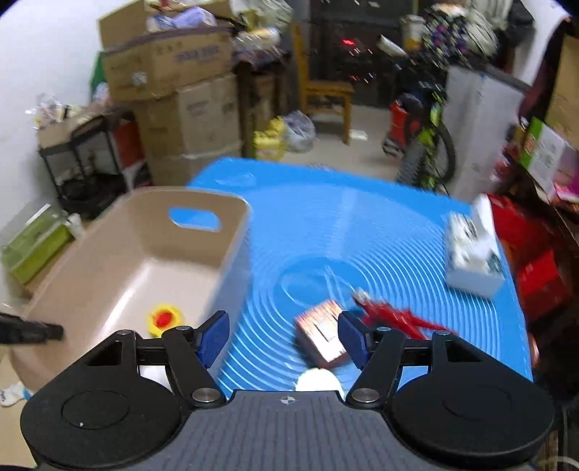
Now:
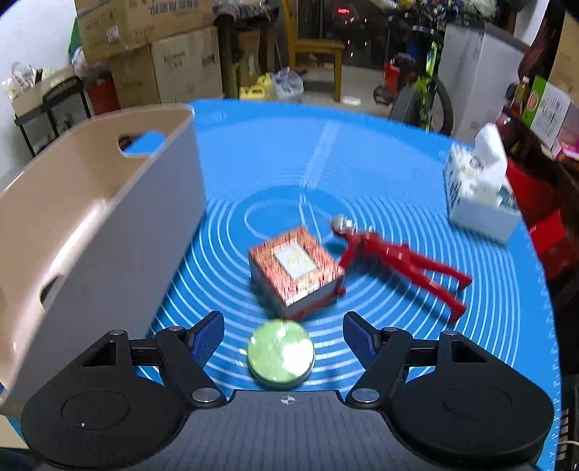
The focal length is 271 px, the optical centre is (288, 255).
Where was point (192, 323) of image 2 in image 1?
[249, 372]
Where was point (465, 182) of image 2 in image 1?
[459, 252]
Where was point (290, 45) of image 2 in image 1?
[301, 87]
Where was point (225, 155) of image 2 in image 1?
[259, 224]
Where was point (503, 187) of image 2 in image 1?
[492, 252]
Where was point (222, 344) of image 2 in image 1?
[274, 387]
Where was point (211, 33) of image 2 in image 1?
[231, 81]
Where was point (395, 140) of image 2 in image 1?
[403, 206]
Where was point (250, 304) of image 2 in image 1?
[295, 358]
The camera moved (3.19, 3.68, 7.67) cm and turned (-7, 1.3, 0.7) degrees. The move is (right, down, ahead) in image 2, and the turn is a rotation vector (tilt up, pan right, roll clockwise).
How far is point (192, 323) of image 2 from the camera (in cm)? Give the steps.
Same point in image 1: (249, 372)
Lens distortion: too large to triangulate
Depth ≈ 20.7 cm
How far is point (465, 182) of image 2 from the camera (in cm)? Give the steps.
Same point in image 1: (459, 252)
Lens distortion: too large to triangulate
Depth ≈ 25.5 cm
